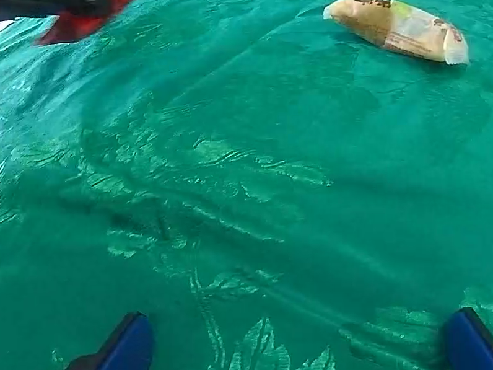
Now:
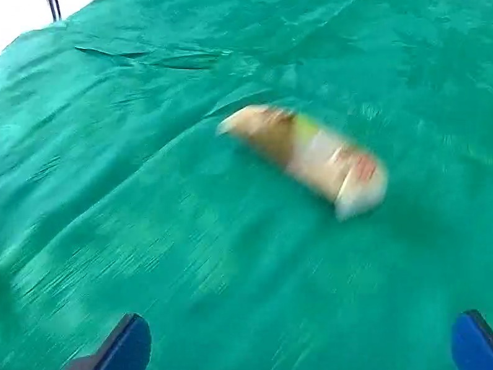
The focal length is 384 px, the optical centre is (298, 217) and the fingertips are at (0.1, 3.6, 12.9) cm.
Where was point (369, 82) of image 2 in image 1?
out of view
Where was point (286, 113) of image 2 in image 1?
out of view
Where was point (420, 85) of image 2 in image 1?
[464, 3]
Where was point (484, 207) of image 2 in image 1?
out of view
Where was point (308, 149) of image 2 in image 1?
[406, 22]
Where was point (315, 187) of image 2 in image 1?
[417, 49]
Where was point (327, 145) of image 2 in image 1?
[424, 17]
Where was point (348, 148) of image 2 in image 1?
[440, 19]
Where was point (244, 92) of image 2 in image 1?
[325, 1]
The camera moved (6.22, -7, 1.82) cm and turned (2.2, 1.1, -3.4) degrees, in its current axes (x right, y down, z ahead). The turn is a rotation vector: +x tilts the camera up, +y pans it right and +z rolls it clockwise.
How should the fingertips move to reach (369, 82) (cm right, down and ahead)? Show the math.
In image 1: out of view, so can't triangulate
Depth ≈ 27.1 cm
Right of the camera ≈ 5.3 cm
Down from the camera ≈ -10.1 cm
From the fingertips = (right, down, depth) − fingertips = (5.3, -10.1, 27.1) − (0.1, 3.6, 12.9) = (5.2, -13.7, 14.2) cm
Between the fingers? no
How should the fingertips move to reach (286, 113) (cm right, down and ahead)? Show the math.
In image 1: out of view, so can't triangulate
Depth ≈ 19.6 cm
Right of the camera = (x − centre x) × depth / focal length = (286 − 298) × 19.6 / 384 = -0.6 cm
Down from the camera = (y − centre y) × depth / focal length = (113 − 217) × 19.6 / 384 = -5.3 cm
From the fingertips = (right, down, depth) − fingertips = (-0.6, -5.3, 19.6) − (0.1, 3.6, 12.9) = (-0.7, -8.9, 6.7) cm
Between the fingers? no
